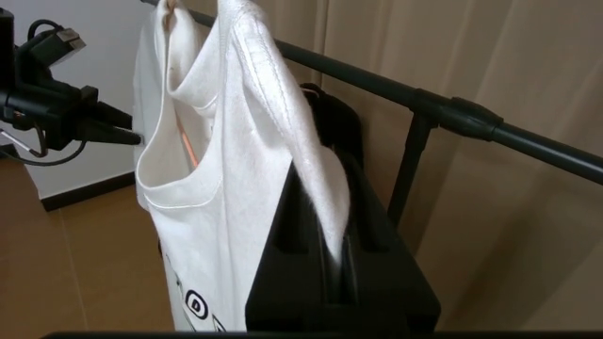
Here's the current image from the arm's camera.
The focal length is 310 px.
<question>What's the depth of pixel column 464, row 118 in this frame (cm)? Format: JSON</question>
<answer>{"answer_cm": 32.3}</answer>
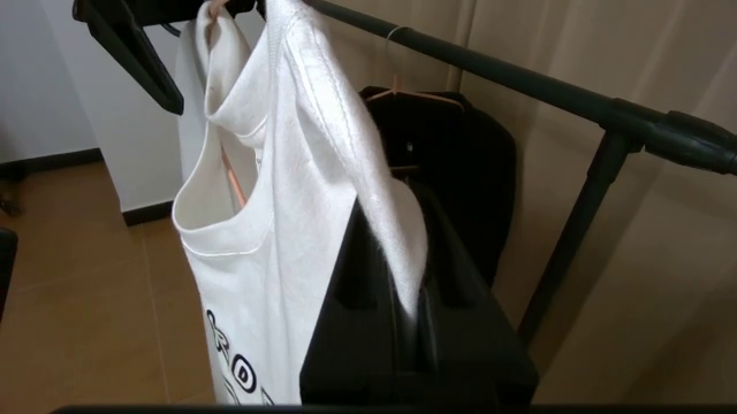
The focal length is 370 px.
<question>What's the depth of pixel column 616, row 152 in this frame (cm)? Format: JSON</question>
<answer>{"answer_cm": 33.1}</answer>
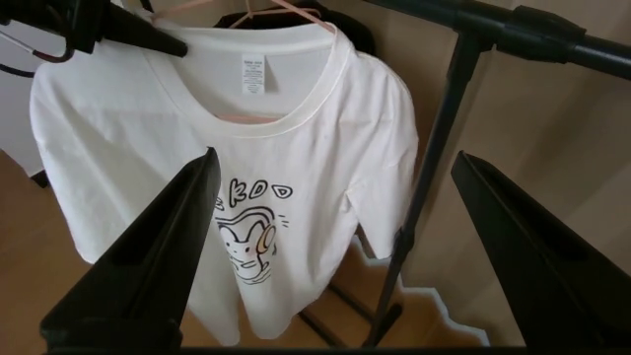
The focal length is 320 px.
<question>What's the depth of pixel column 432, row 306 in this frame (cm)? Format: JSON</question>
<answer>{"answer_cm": 125.5}</answer>
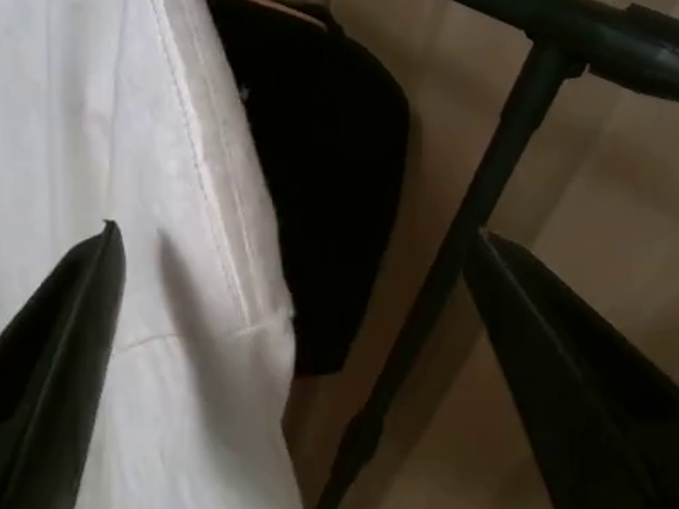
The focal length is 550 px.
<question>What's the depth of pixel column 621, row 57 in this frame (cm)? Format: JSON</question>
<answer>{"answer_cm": 29.8}</answer>
